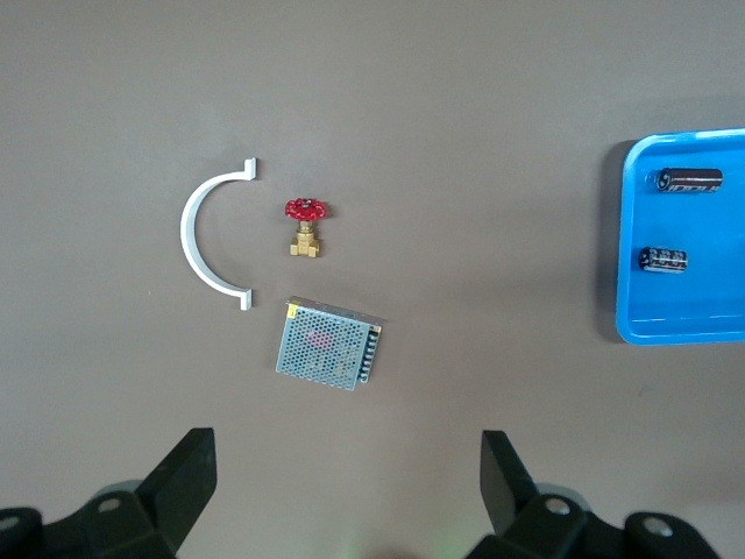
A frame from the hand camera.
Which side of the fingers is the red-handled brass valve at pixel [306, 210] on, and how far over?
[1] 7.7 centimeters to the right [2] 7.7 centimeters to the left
[2]
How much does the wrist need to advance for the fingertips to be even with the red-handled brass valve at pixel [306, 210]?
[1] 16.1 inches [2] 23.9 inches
[1]
